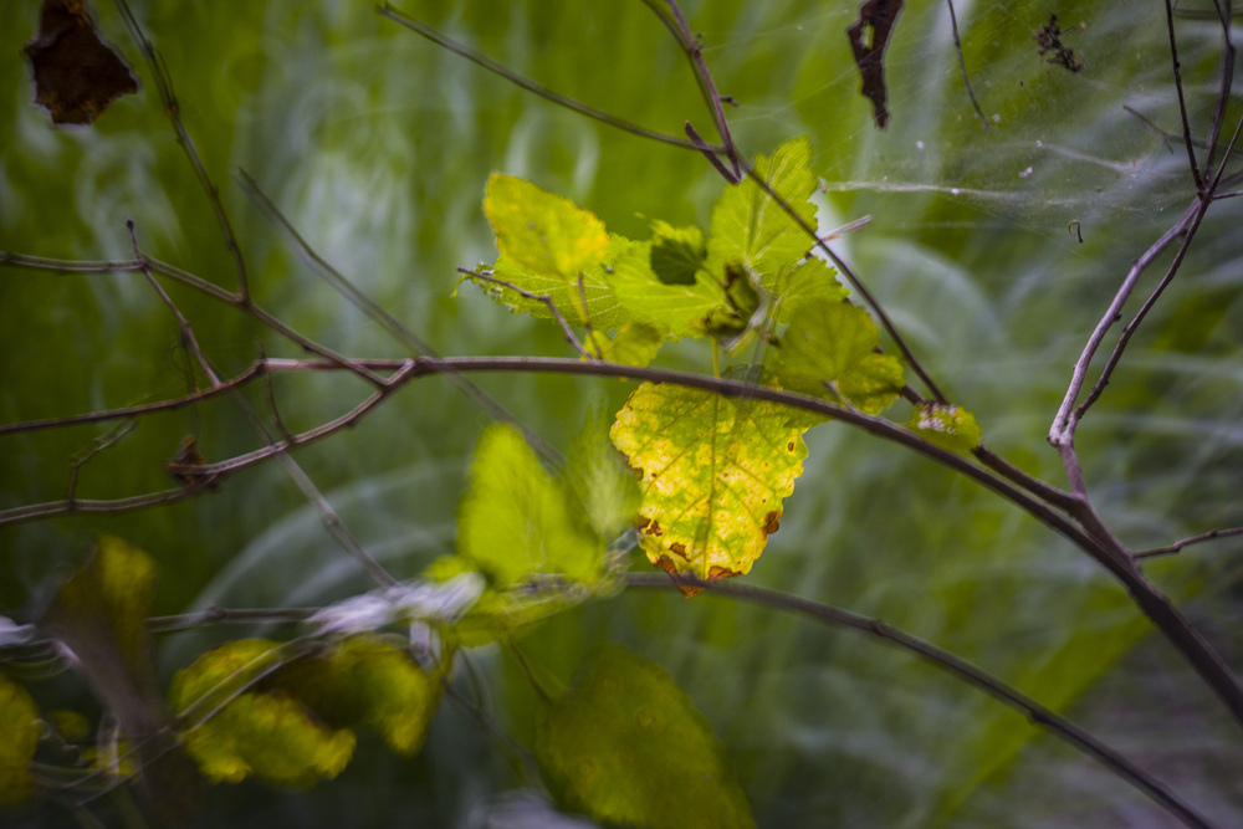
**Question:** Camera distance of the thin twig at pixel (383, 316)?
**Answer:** 27.3 cm

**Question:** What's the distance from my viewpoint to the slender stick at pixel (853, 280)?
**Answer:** 19.3 cm

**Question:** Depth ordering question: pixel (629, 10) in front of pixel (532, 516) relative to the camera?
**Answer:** no

